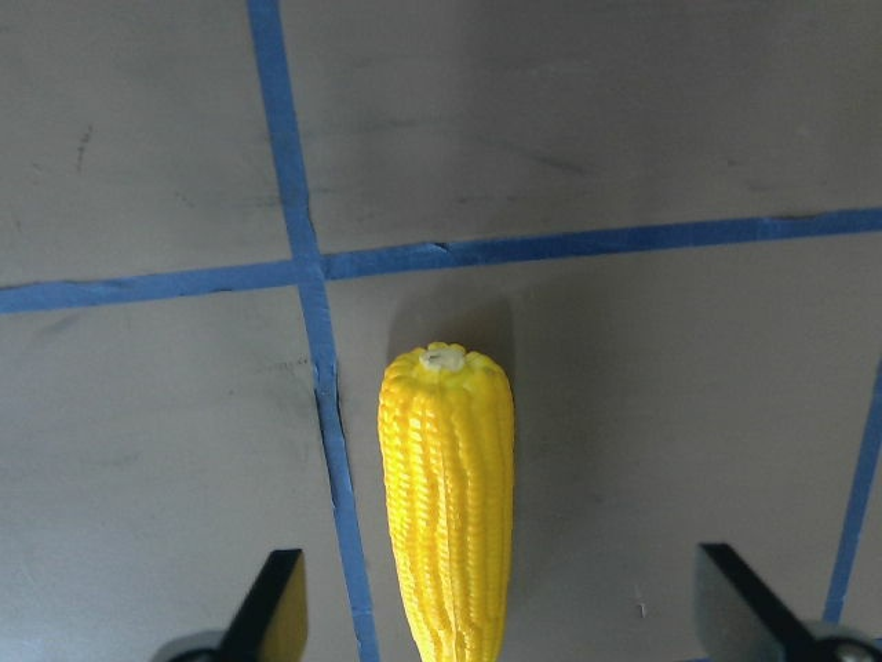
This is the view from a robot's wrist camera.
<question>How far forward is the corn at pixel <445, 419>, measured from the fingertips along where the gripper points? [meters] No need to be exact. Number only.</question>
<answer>0.06</answer>
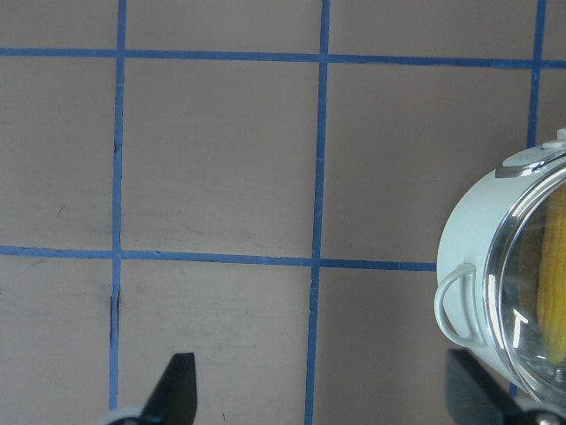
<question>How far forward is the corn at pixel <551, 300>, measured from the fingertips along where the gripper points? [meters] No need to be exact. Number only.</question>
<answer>0.23</answer>
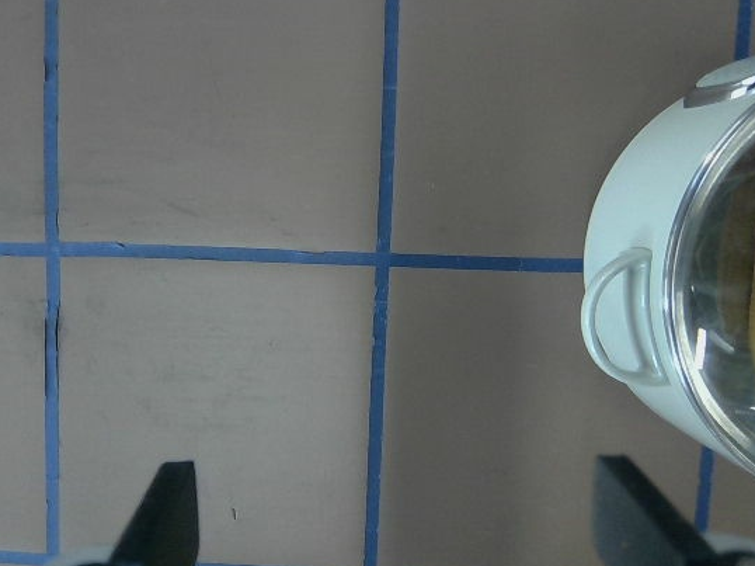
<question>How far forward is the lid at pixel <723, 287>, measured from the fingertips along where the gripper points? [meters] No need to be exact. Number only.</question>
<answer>0.25</answer>
